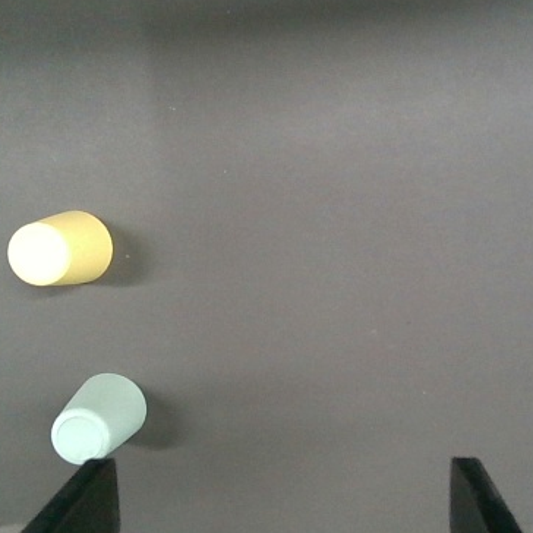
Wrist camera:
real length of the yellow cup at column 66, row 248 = 10.1 centimetres.
